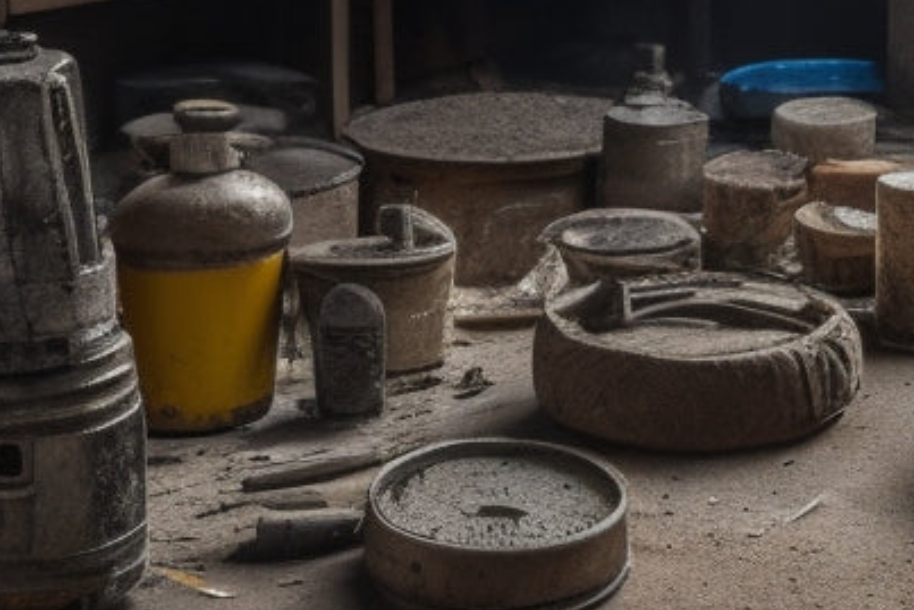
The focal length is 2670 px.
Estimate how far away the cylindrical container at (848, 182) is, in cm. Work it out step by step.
Edge pixels: (808, 197), (900, 164)
True size ~ 11.9 cm
Apparent size = sqrt((900 - 808)**2 + (197 - 164)**2) = 98 px
Depth = focal length * true size / apparent size = 2670 * 11.9 / 98 = 324.2 cm
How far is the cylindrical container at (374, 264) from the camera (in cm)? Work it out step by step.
Edge pixels: (391, 203), (391, 377)
True size ~ 18.9 cm
Apparent size = 377 - 203 = 174 px
Depth = focal length * true size / apparent size = 2670 * 18.9 / 174 = 290.0 cm
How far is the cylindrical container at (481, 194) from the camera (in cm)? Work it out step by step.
Edge pixels: (346, 137), (602, 137)
True size ~ 38.0 cm
Apparent size = 602 - 346 = 256 px
Depth = focal length * true size / apparent size = 2670 * 38.0 / 256 = 396.3 cm
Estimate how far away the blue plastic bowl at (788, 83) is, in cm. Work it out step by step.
Edge pixels: (718, 96), (881, 76)
True size ~ 25.2 cm
Apparent size = sqrt((881 - 718)**2 + (96 - 76)**2) = 164 px
Depth = focal length * true size / apparent size = 2670 * 25.2 / 164 = 410.3 cm
